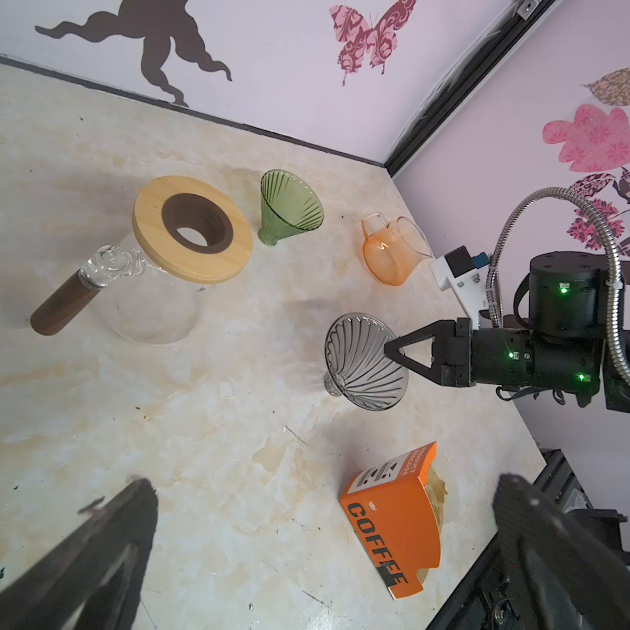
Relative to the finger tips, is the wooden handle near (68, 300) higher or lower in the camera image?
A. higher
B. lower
A. higher
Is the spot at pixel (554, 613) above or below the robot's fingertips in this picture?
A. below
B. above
A. below
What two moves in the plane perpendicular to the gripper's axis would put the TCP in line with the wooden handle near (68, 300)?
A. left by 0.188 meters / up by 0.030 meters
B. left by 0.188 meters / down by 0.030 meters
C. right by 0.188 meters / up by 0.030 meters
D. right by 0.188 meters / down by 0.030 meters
B. left by 0.188 meters / down by 0.030 meters
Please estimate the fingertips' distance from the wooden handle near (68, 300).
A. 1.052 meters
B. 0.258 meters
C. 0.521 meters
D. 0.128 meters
B. 0.258 meters
